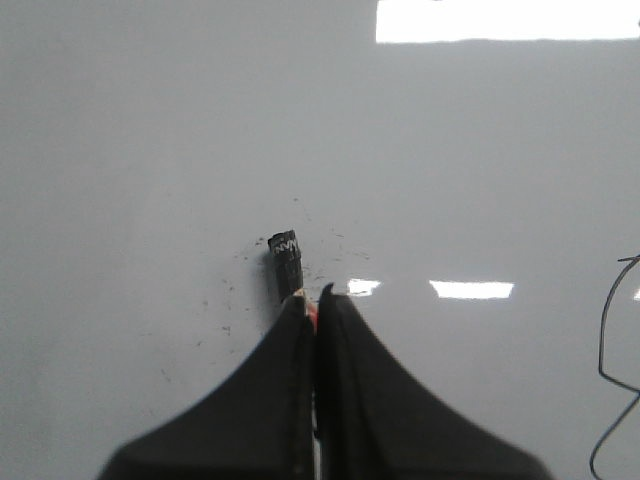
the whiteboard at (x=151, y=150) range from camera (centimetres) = 37.1
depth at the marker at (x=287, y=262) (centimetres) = 32.7
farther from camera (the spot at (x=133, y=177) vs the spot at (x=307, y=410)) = spot at (x=133, y=177)
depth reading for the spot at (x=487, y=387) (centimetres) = 34.1
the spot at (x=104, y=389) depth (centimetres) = 33.7
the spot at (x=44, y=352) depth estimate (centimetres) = 34.2
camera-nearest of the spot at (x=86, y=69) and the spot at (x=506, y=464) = spot at (x=506, y=464)
